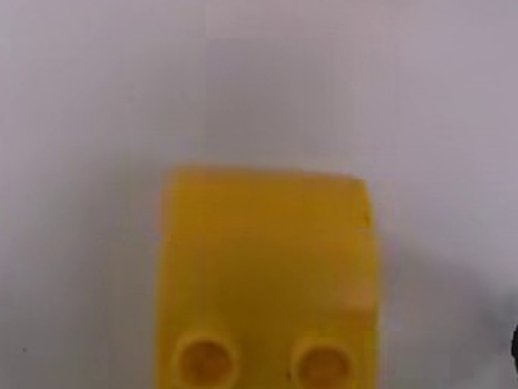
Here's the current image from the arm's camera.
Prompt: Would you say the end effector should go up or down, in its camera view, to point directly at the studded yellow block at (268, 319)?
Response: up

Prompt: Tell me how far into the scene the studded yellow block at (268, 319) sits, measured from the camera. Give it in metres. No need to be exact.
Response: 0.08 meters

